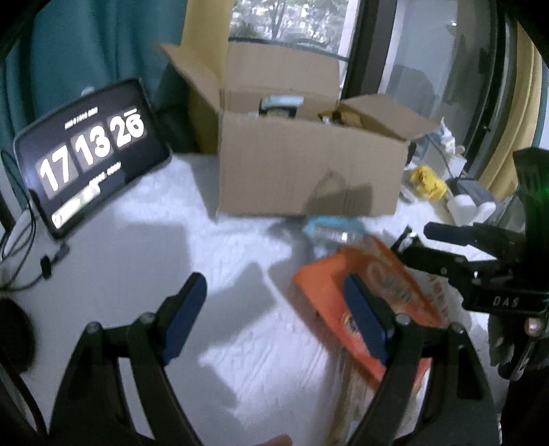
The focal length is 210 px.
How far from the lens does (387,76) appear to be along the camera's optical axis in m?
0.44

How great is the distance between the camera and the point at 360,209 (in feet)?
0.89

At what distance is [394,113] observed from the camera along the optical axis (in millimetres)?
319

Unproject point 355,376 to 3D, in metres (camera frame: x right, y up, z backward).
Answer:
(0.073, -0.133, -0.137)

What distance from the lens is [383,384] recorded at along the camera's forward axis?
1.69 inches

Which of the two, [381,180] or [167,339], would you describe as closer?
[167,339]

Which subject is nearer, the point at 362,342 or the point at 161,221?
the point at 362,342

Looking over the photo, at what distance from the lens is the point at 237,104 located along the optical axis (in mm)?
374

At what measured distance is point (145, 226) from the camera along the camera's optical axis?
0.776 ft

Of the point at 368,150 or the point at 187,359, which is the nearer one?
the point at 187,359

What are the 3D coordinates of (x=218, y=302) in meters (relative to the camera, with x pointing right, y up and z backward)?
(-0.052, -0.075, -0.189)

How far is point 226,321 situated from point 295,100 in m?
0.27

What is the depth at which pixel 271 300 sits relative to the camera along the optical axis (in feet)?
0.65

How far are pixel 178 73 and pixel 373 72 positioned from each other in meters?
0.44

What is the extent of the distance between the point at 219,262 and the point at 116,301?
0.12 m

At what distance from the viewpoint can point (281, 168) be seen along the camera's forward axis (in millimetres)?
221

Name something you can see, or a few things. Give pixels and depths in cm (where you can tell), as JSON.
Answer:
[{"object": "pale blue packet", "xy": [329, 227], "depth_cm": 19.7}, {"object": "orange snack bag", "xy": [394, 283], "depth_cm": 17.3}, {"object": "open cardboard box", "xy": [308, 171], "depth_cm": 22.9}, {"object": "yellow bag", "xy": [427, 181], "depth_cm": 33.2}, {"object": "clock", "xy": [89, 151]}]

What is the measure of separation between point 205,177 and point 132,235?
156 millimetres
